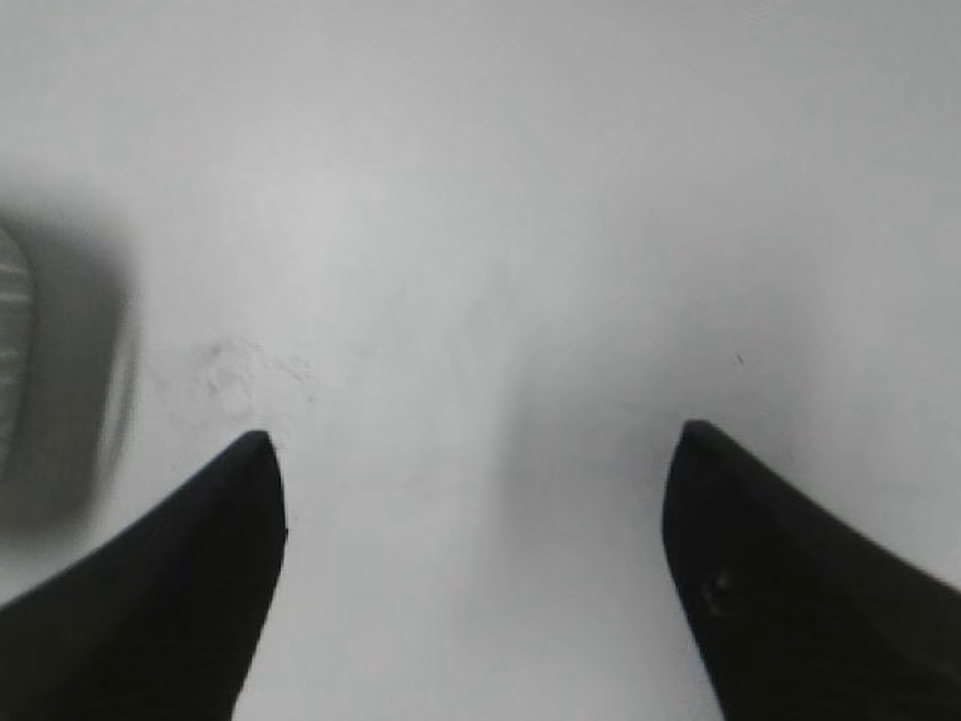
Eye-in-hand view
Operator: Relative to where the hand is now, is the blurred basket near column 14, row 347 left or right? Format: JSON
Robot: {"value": "left"}
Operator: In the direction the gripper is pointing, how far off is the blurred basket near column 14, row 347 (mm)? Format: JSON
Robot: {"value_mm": 161}
